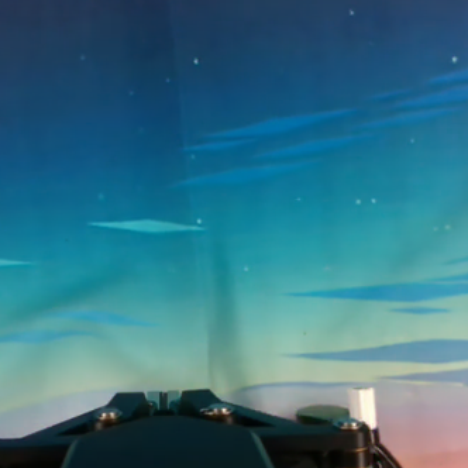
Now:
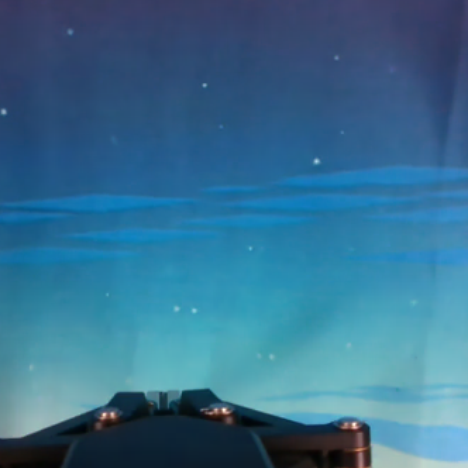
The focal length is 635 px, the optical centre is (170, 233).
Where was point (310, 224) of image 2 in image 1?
[459, 112]
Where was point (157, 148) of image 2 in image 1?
[321, 71]
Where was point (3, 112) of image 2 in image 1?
[192, 62]
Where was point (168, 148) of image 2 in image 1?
[331, 69]
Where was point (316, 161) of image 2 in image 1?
[455, 59]
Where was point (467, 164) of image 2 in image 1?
out of view
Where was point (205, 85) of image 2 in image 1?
[353, 12]
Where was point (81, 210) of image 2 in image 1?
[267, 132]
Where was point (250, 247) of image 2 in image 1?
[412, 139]
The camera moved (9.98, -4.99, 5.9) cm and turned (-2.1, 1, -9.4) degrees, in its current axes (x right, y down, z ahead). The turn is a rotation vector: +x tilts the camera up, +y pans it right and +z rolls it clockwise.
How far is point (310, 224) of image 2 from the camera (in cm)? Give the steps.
In image 1: (459, 112)
Lens distortion: small
Without the rotation = (459, 112) rotated by (2.1, -1, 9.4) degrees = (465, 137)
Disparity in x = 465 - 310 = 155 px
Pixels from centre = 465 - 170 = 295 px
Depth = (focal length * move right - pixels from centre * move ahead) / disparity = (635 * 9.98 - 295 * 5.9) / 155 = (6337.3 - 1740.5) / 155 = 4596.8 / 155 = 29.7 cm
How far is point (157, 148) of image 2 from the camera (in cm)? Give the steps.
In image 1: (321, 71)
Lens distortion: small
Without the rotation = (321, 71) rotated by (2.1, -1, 9.4) degrees = (337, 73)
Disparity in x = 337 - 157 = 180 px
Pixels from centre = 337 - 170 = 167 px
Depth = (focal length * move right - pixels from centre * move ahead) / disparity = (635 * 9.98 - 167 * 5.9) / 180 = (6337.3 - 985.3) / 180 = 5352 / 180 = 29.7 cm
